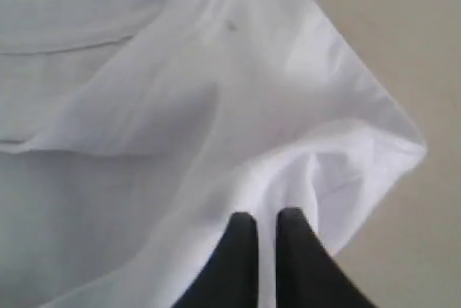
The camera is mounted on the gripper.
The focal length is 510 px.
[INFO] jaw alignment to the white T-shirt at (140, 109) (meters): 0.046 left, then 0.010 up
[INFO] forward gap from the fingertips along the gripper's pointing direction to the white T-shirt (meters): 0.073
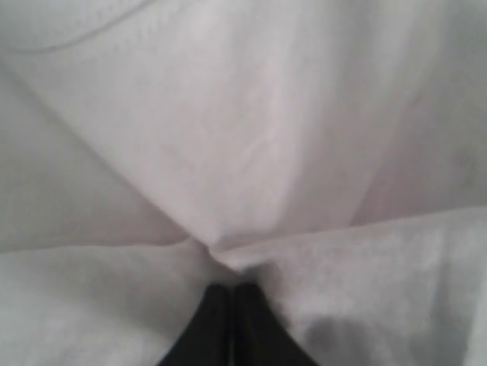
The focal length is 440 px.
[INFO] jaw alignment to the cloth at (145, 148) (meters): 0.024 left, then 0.046 up
[INFO] forward gap from the fingertips along the gripper's pointing direction to the cloth (meters): 0.007
